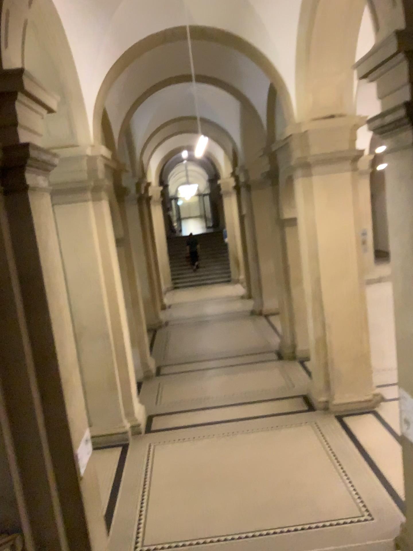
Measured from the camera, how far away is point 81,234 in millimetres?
4434

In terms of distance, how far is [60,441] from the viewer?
12.2 feet

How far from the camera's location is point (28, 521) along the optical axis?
3.55 m

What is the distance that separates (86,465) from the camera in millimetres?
3912

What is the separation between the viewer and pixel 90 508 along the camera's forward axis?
395 centimetres

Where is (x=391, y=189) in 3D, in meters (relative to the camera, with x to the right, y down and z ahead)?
(1.53, -0.70, 3.85)

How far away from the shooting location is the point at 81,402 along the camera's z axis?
13.2ft

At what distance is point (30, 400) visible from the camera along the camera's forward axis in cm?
344

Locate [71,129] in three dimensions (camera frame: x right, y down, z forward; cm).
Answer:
(-129, -137, 439)

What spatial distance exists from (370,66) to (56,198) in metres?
2.84

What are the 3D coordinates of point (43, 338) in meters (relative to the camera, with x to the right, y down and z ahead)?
(-1.26, 0.49, 3.56)

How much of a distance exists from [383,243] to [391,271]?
327 millimetres

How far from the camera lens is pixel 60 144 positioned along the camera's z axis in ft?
13.6

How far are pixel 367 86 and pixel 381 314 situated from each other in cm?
207

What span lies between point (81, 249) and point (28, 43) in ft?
5.83

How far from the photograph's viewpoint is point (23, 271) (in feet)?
11.3
